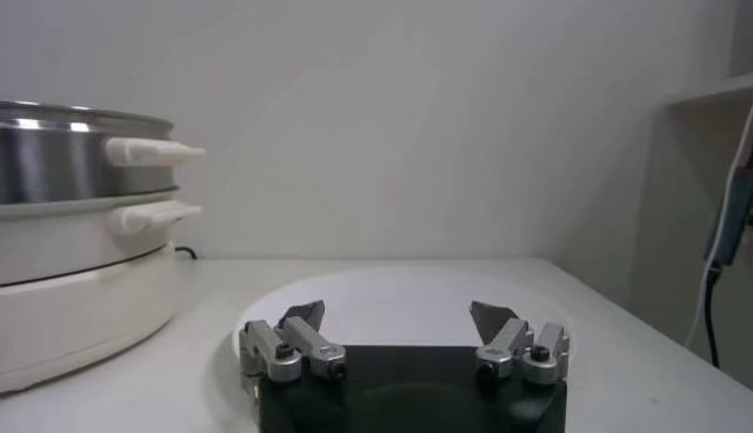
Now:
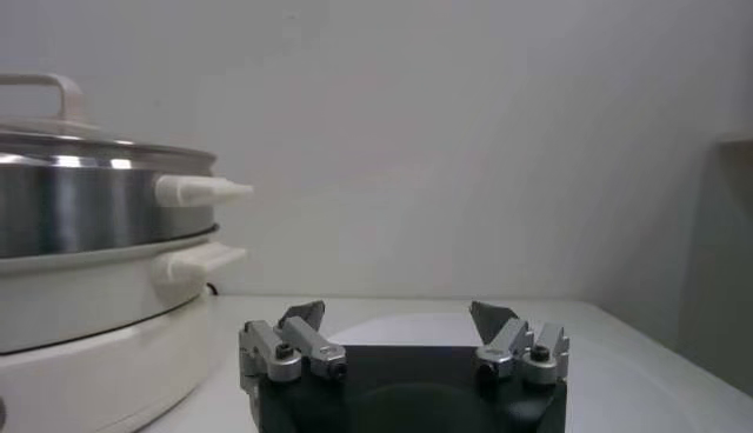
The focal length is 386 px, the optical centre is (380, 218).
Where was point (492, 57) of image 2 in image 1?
[449, 25]
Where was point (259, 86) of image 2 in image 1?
[227, 59]
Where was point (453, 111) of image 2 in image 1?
[413, 79]
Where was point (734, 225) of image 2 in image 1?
[682, 184]
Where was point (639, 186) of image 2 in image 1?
[592, 148]
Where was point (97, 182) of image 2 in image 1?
[53, 142]
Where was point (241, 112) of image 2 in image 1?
[211, 85]
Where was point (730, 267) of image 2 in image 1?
[677, 224]
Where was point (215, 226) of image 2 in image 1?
[175, 187]
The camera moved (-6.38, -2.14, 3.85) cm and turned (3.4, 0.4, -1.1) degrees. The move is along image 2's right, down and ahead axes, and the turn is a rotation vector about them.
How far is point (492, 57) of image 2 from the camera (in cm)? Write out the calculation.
Same point in image 1: (449, 25)
Lens distortion: small
With the camera's turn undone = (449, 25) rotated by (-3.4, -0.4, 1.1) degrees = (448, 54)
Disparity in x = 448 - 492 = -44 px
Pixels from centre = 448 - 380 = 68 px
Depth = (focal length * move right - pixels from centre * move ahead) / disparity = (386 * (-6.38) - 68 * 3.85) / (-44) = (-2462.68 - 261.8) / (-44) = -2724.48 / (-44) = 61.9 cm
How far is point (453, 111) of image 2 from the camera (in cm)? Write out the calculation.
Same point in image 1: (413, 79)
Lens distortion: small
With the camera's turn undone = (413, 79) rotated by (-3.4, -0.4, 1.1) degrees = (412, 105)
Disparity in x = 412 - 453 = -41 px
Pixels from centre = 412 - 380 = 32 px
Depth = (focal length * move right - pixels from centre * move ahead) / disparity = (386 * (-6.38) - 32 * 3.85) / (-41) = (-2462.68 - 123.2) / (-41) = -2585.88 / (-41) = 63.1 cm
